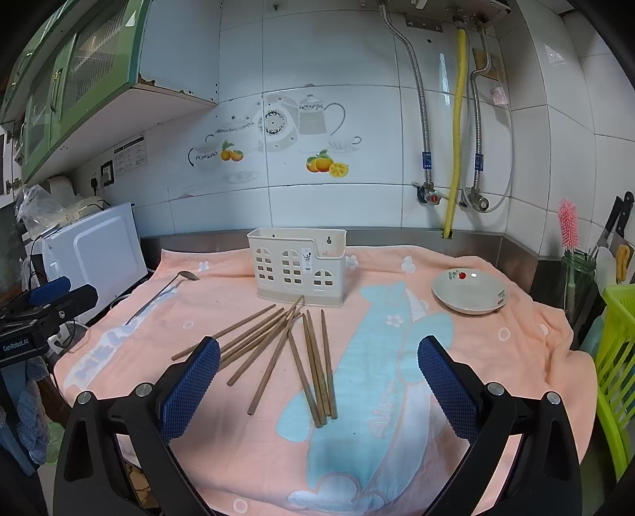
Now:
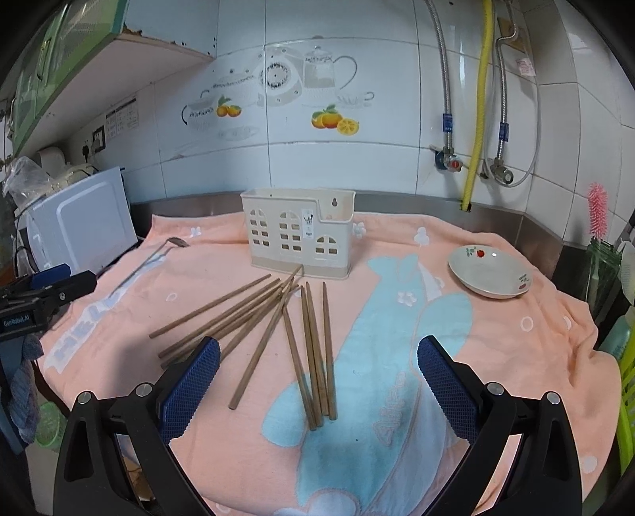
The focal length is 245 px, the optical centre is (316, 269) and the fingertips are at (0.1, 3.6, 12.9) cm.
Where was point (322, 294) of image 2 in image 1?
[321, 320]
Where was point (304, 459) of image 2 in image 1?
[312, 450]
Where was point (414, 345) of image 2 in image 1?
[401, 357]
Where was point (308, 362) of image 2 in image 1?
[312, 375]
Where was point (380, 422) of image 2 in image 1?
[373, 420]
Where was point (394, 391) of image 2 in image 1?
[384, 395]
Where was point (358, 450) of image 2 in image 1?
[356, 442]
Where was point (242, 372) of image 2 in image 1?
[257, 385]
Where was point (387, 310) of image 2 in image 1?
[378, 331]
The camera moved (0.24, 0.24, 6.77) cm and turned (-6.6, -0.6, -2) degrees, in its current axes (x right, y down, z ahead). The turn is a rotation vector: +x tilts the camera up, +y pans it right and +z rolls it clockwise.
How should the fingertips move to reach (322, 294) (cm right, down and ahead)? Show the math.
Match in image 1: (321, 320)
Lens distortion: small
With the camera's turn undone = (321, 320) rotated by (6.6, 0.6, 2) degrees = (322, 291)
Parallax in y = 291 - 294 = -3 px, too small to triangulate
Depth ≈ 39.2 cm
Right of the camera = (x - centre x) × depth / focal length = (322 - 316) × 39.2 / 245 = 1.0 cm
Down from the camera = (y - centre y) × depth / focal length = (294 - 269) × 39.2 / 245 = 4.0 cm
Offset = (right, down, depth) - fingertips = (1.0, 4.0, 39.2) - (0.1, 3.6, 12.9) = (0.9, 0.4, 26.3) cm
Between the fingers? no
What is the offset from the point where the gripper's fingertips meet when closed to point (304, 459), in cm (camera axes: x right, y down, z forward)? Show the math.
Match in image 1: (312, 450)
Lens distortion: large, but it mostly cancels out here
With the camera's turn undone = (312, 450) rotated by (6.6, 0.6, 2) degrees = (309, 409)
Parallax in y = 409 - 459 = -50 px
Pixels from centre = 409 - 269 = 140 px
Depth = (focal length × move down - pixels from centre × move ahead) / parallax = (245 × 0.24 - 140 × 6.77) / (-50) = (58.8 - 947.8) / (-50) = -889 / (-50) = 17.8 cm
Right of the camera ≈ -1.1 cm
Down from the camera ≈ 17.7 cm
Offset = (right, down, depth) - fingertips = (-1.1, 17.7, 17.8) - (0.1, 3.6, 12.9) = (-1.2, 14.1, 4.9) cm
Between the fingers? no
